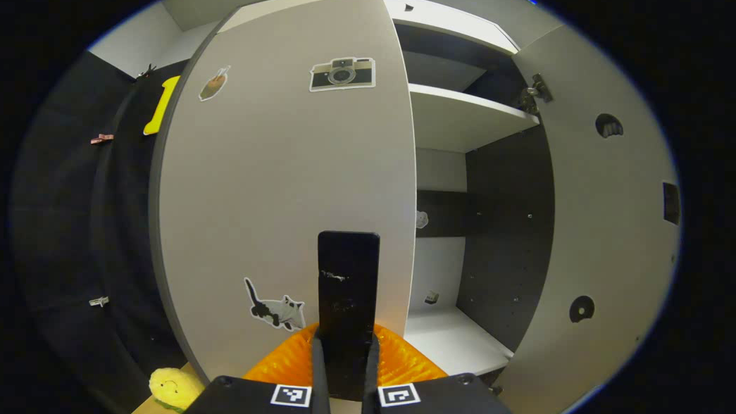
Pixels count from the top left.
Query: Say the depth of point [421, 196]. A rough figure will do. Answer in a sentence.
Result: The camera sees point [421, 196] at a depth of 49 cm.
Query: Depth reading at point [330, 193]? A rough figure will do. Answer in a sentence.
Result: Point [330, 193] is at a depth of 16 cm.
Query: Give me the direct distance from point [465, 253] to point [334, 274]. A rough figure will do. Answer in a sentence.
Result: Going straight from point [465, 253] to point [334, 274] covers 47 cm.
Query: Estimate the distance between the camera and point [488, 312]. A rough figure will do. Answer in a sentence.
Result: The camera sees point [488, 312] at a depth of 37 cm.
Query: I need to know which of point [465, 253] and point [331, 300] is farther from the camera. Answer in a sentence.
Result: Comparing point [465, 253] with point [331, 300], the object at greater depth is point [465, 253].
Query: When you look at this picture and think about how far things are from the camera, which would you say is nearer, point [334, 274] or point [436, 277]? Answer in a sentence.
Result: Looking at point [334, 274] and point [436, 277], what sits nearer the lens is point [334, 274].
